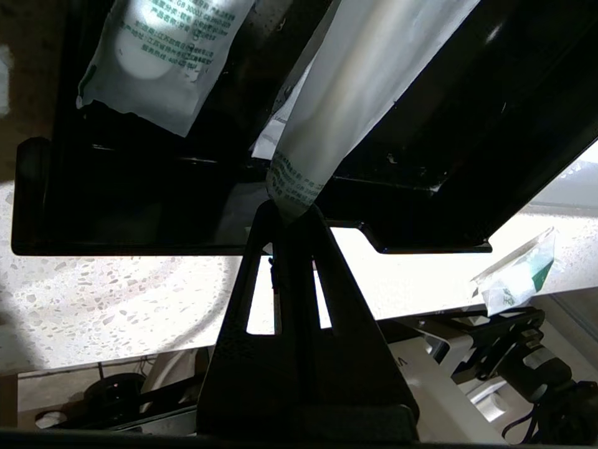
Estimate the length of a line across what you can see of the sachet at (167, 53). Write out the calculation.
Real size ≈ 3.3 cm
Opposite edges: (103, 27), (218, 75)
Apparent size = √((218 − 103)² + (75 − 27)²) = 125 px
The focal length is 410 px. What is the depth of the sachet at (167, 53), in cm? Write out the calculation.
Depth = focal length × real size / apparent size = 410 × 3.3 / 125 = 10.8 cm
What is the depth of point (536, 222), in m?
0.340
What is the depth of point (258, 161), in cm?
16.4
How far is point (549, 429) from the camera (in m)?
0.603
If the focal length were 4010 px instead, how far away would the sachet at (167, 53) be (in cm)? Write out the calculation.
Depth = focal length × real size / apparent size = 4010 × 3.3 / 125 = 105.9 cm
